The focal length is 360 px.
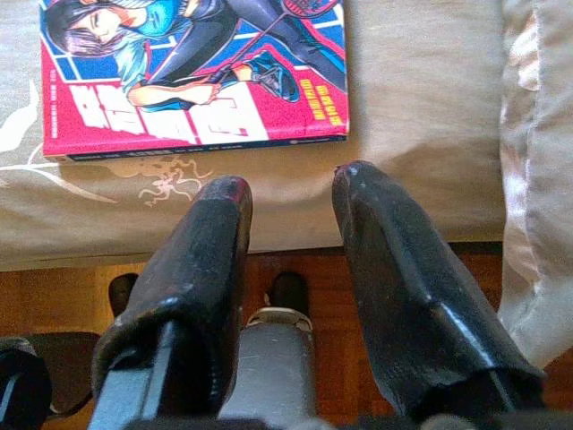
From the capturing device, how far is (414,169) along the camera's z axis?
23.7 centimetres

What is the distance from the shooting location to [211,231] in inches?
2.61

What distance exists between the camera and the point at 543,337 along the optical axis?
200 mm

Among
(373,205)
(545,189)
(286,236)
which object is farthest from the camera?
(286,236)

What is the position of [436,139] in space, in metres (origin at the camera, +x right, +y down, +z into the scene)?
(0.098, -0.047, 0.225)

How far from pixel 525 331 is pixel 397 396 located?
184 mm

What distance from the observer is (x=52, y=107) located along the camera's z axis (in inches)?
9.87

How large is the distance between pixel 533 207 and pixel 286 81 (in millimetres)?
162

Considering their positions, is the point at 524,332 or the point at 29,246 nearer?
the point at 524,332

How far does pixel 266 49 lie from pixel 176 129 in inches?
3.15

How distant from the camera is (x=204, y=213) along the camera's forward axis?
71 mm

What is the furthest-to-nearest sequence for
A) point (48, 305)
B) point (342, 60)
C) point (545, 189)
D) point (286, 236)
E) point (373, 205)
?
1. point (48, 305)
2. point (286, 236)
3. point (342, 60)
4. point (545, 189)
5. point (373, 205)

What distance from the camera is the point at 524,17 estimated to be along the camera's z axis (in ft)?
0.602

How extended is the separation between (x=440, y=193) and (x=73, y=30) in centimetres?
28.3

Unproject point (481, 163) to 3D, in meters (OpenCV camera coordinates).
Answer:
(0.129, -0.032, 0.230)

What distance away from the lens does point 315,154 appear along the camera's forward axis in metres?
0.237

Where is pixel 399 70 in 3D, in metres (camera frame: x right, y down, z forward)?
(0.075, -0.091, 0.226)

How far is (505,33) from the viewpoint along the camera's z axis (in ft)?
0.676

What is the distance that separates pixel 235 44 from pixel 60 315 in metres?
0.834

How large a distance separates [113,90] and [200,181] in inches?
3.49

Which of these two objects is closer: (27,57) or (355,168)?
(355,168)

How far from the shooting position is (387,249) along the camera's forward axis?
0.216ft

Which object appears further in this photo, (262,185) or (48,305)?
(48,305)
